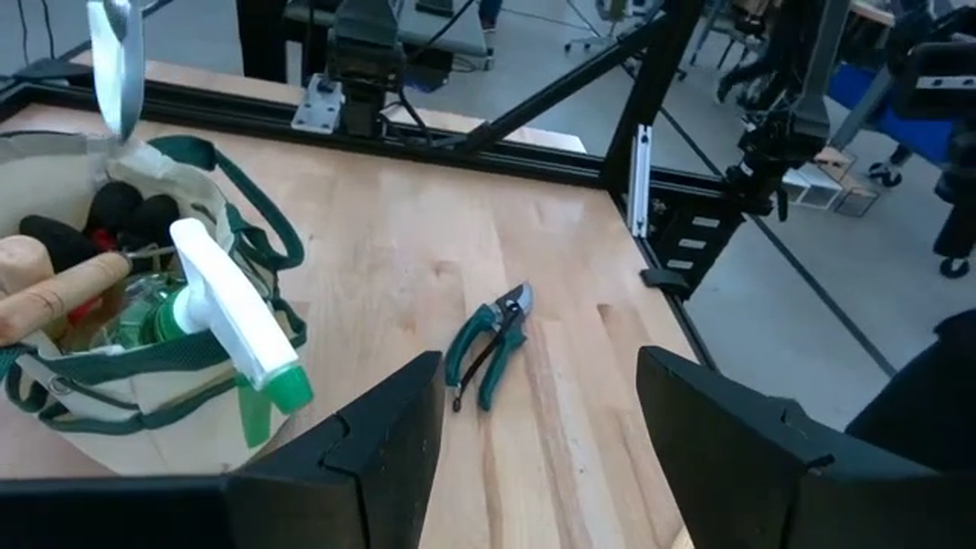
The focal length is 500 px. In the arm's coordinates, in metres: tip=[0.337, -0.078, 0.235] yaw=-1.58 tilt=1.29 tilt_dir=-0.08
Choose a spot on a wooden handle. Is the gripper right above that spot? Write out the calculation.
Wooden handle: pixel (38, 304)
Spot straight below the gripper: below the picture
Error right in the picture ≈ -0.173 m
Error up in the picture ≈ 0.070 m
Picture right, in the arm's axes = (cos(yaw), sin(yaw)) = (cos(-1.58), sin(-1.58)) = (-0.009, -1.000)
Picture up, in the arm's axes = (-sin(yaw), cos(yaw)) = (1.000, -0.009)
Move = error right * picture right + error up * picture up = -0.173 * (-0.009, -1.000) + 0.070 * (1.000, -0.009) = (0.072, 0.172) m
Target = tip + move = (0.337, -0.078) + (0.072, 0.172) = (0.409, 0.094) m
Length of the move = sqrt(0.072^2 + 0.172^2) = 0.186 m
Lined up (within 0.02 m)? 0.186 >= 0.02, so no
